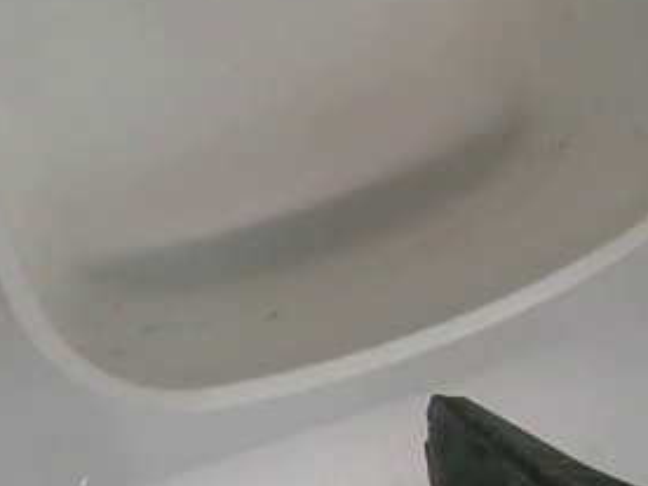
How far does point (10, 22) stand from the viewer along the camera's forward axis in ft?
1.130

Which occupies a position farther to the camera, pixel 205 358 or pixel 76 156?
pixel 76 156

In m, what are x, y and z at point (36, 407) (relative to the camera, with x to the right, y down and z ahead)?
(-0.116, 0.067, 0.356)

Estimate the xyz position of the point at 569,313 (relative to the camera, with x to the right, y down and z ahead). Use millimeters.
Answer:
(111, 33, 444)

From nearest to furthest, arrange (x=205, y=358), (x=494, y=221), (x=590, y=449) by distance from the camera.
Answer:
(x=205, y=358), (x=494, y=221), (x=590, y=449)

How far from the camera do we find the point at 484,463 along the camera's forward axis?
4.97 inches

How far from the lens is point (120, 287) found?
363mm

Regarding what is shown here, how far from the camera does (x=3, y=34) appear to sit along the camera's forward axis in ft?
1.126

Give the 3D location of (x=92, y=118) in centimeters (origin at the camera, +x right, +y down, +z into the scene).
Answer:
(-9.2, -5.0, 35.8)

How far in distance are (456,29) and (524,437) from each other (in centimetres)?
31.0

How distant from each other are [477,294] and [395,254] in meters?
0.060

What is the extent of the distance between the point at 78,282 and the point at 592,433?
0.834 ft

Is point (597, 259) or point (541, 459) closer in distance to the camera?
point (541, 459)

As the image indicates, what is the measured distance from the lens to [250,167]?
1.255 feet

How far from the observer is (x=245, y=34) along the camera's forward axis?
379mm

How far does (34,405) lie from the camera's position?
0.355 m

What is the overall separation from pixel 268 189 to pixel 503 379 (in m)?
0.143

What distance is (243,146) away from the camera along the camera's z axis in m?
0.381

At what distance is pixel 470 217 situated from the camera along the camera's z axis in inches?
16.16

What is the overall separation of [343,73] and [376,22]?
26 mm

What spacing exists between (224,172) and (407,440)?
0.146m

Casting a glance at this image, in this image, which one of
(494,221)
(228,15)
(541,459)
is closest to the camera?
(541,459)
